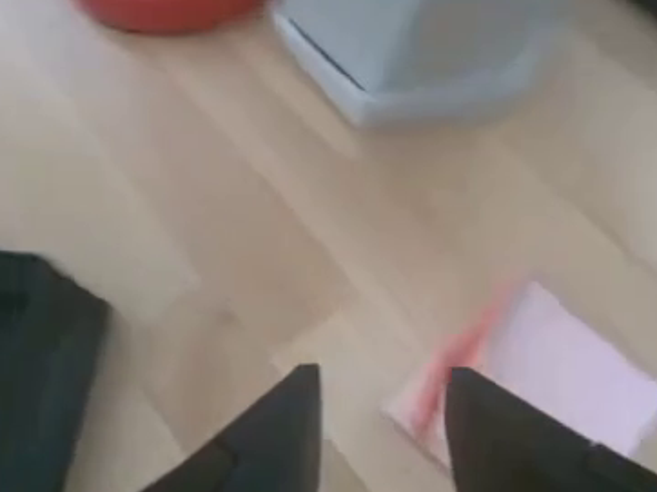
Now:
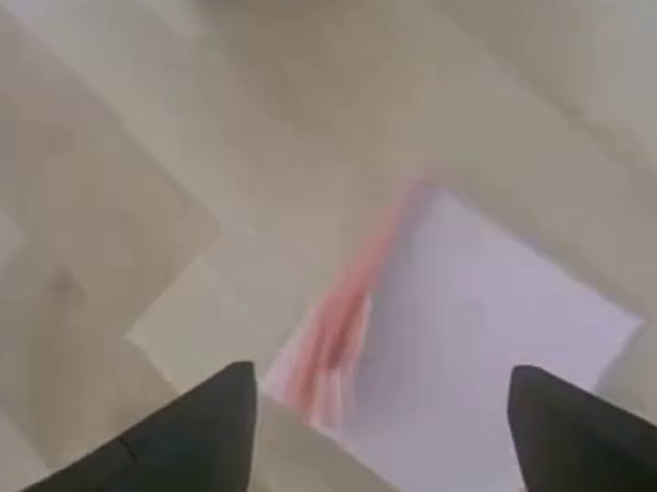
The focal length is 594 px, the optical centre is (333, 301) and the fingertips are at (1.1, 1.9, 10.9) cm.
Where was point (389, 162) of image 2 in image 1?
[496, 263]
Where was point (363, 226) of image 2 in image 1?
[474, 303]
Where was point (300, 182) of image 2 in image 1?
[427, 268]
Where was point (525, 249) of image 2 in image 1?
[588, 335]
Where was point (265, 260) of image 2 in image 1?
[394, 319]
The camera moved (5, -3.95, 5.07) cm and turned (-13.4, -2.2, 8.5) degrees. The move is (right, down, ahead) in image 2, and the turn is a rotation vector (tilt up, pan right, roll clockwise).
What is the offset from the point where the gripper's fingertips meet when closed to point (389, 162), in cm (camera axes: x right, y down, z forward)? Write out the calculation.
In image 1: (496, 263)
Lens distortion: small
Corrected for the turn = (496, 263) rotated by (13.4, 2.2, -8.5) degrees = (511, 90)
Parallax in x = 511 − 389 = 122 px
Pixels from centre = 511 − 333 = 178 px
Depth = (focal length × move right − pixels from centre × move ahead) / parallax = (594 × 5 − 178 × 5.07) / 122 = (2970 − 902.46) / 122 = 2067.54 / 122 = 16.9 cm
Right of the camera = (x − centre x) × depth / focal length = (389 − 333) × 16.9 / 594 = 1.6 cm
Down from the camera = (y − centre y) × depth / focal length = (162 − 301) × 16.9 / 594 = -4.0 cm
From the fingertips = (right, down, depth) − fingertips = (1.6, -4.0, 16.9) − (1.1, 1.9, 10.9) = (0.5, -5.9, 6.0) cm
Between the fingers? no
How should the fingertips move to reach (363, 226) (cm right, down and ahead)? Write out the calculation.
In image 1: (474, 303)
Lens distortion: small
Corrected for the turn = (474, 303) rotated by (13.4, 2.2, -8.5) degrees = (491, 138)
Parallax in x = 491 − 363 = 128 px
Pixels from centre = 491 − 333 = 158 px
Depth = (focal length × move right − pixels from centre × move ahead) / parallax = (594 × 5 − 158 × 5.07) / 128 = (2970 − 801.06) / 128 = 2168.94 / 128 = 16.9 cm
Right of the camera = (x − centre x) × depth / focal length = (363 − 333) × 16.9 / 594 = 0.9 cm
Down from the camera = (y − centre y) × depth / focal length = (226 − 301) × 16.9 / 594 = -2.1 cm
From the fingertips = (right, down, depth) − fingertips = (0.9, -2.1, 16.9) − (1.1, 1.9, 10.9) = (-0.2, -4.0, 6.0) cm
Between the fingers? no
